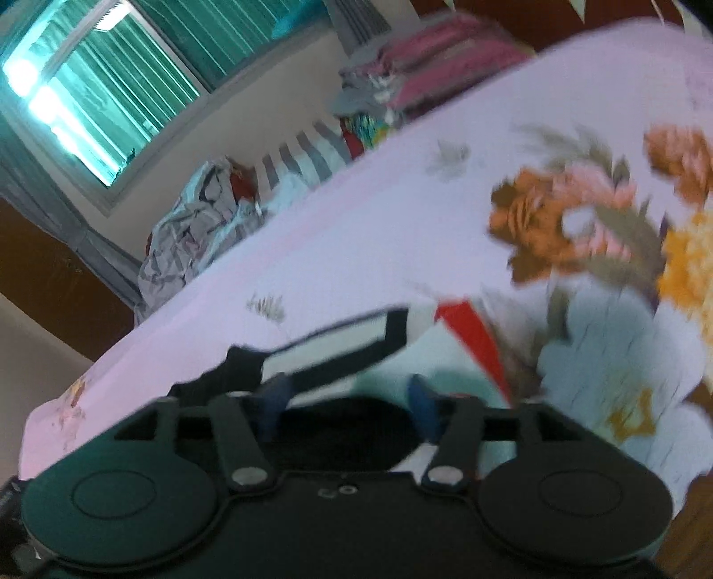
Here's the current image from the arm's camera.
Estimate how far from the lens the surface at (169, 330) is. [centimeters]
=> 38.9
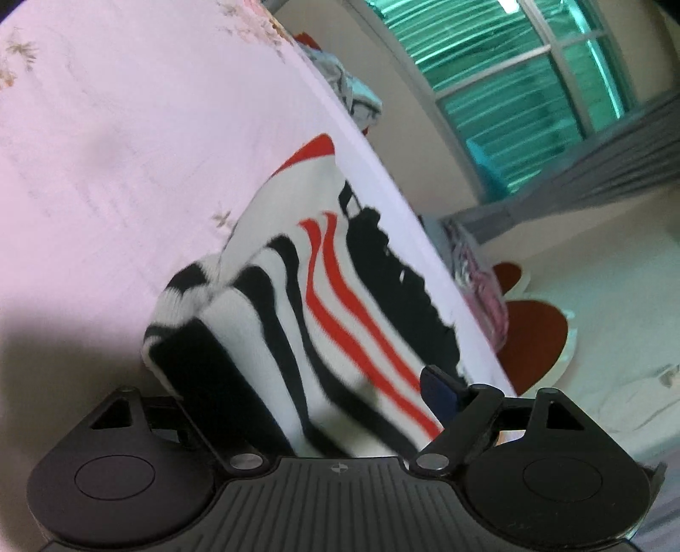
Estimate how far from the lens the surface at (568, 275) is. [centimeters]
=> 154.7
